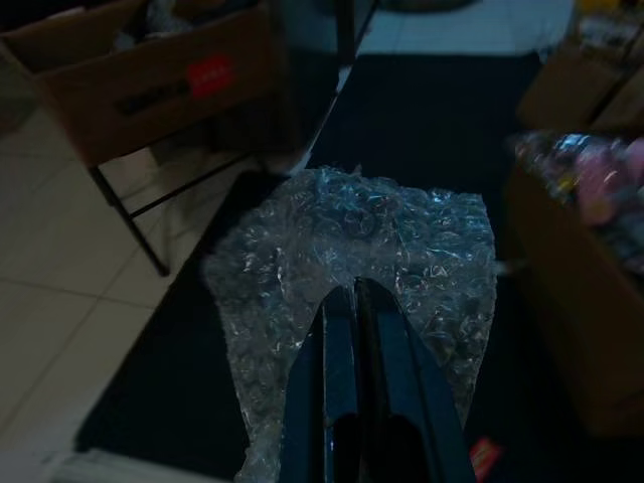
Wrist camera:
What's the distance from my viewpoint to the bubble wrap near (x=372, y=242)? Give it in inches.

5.1

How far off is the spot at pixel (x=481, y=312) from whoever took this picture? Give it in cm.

11.9

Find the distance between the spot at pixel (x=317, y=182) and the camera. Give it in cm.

14.2

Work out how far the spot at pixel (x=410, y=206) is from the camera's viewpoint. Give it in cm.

14.1

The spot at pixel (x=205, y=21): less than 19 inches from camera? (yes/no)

no

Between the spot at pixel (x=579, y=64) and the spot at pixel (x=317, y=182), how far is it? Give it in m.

1.317

